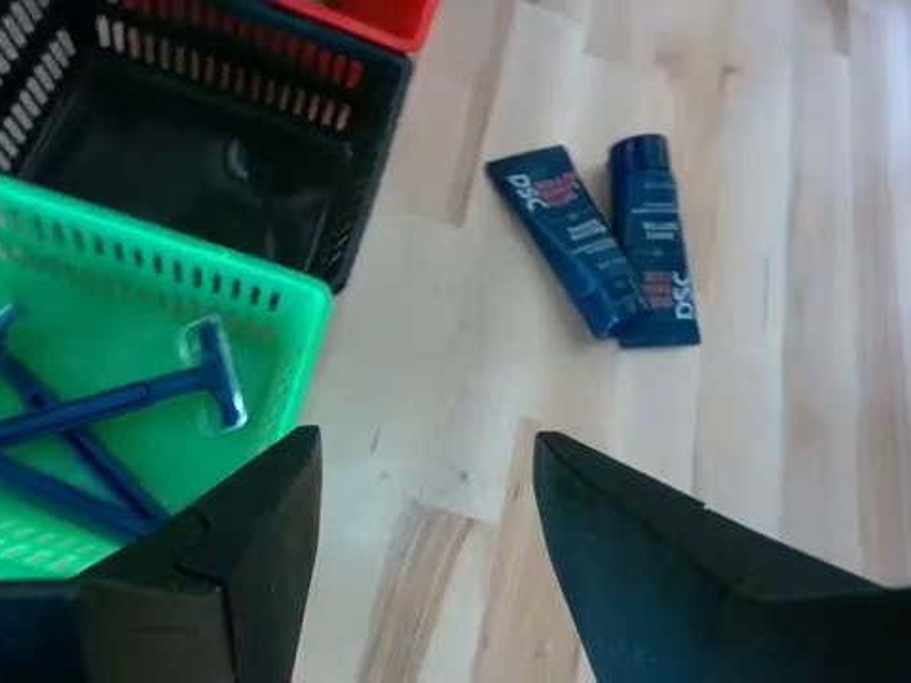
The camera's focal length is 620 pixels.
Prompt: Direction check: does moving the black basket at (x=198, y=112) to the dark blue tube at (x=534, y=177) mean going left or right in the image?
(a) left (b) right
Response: (b)

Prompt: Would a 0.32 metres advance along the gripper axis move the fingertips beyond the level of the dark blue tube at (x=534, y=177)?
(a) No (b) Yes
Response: (b)

